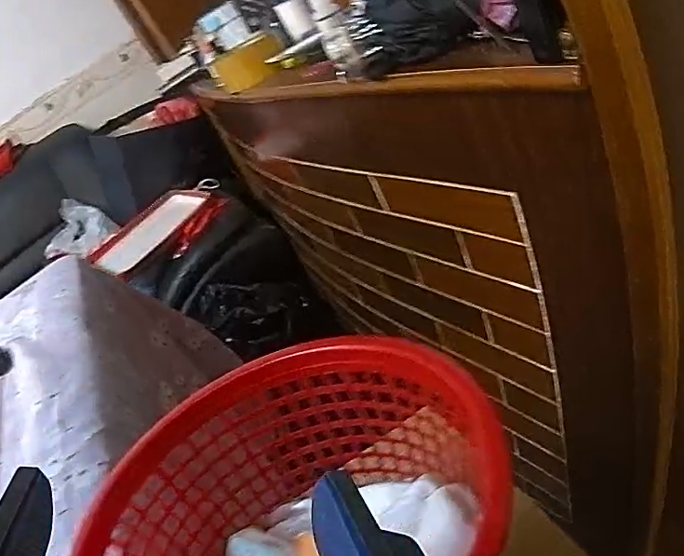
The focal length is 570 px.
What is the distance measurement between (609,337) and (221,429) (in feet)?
1.151

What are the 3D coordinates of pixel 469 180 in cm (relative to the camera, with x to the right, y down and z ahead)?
(11.9, -8.8, 50.9)

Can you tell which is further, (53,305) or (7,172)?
(7,172)

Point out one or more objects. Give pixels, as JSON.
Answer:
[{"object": "red mesh basket", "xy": [286, 361]}]

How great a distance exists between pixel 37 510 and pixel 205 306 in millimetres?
1084

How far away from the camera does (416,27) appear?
0.444 metres

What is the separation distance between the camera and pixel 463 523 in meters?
0.219

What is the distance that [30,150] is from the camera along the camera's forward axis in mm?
1561

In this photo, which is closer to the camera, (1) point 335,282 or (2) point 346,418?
(2) point 346,418

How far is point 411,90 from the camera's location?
472 millimetres

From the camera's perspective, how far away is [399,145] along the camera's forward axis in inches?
21.81

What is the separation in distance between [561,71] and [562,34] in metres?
0.025

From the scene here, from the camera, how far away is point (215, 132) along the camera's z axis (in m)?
1.412

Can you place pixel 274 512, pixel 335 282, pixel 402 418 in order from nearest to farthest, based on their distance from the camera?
pixel 402 418 < pixel 274 512 < pixel 335 282

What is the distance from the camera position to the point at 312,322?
1.140 meters

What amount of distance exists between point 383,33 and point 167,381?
40.7cm

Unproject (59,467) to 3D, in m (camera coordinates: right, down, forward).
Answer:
(-0.197, 0.135, 0.354)

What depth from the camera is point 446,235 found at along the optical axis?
0.599 metres
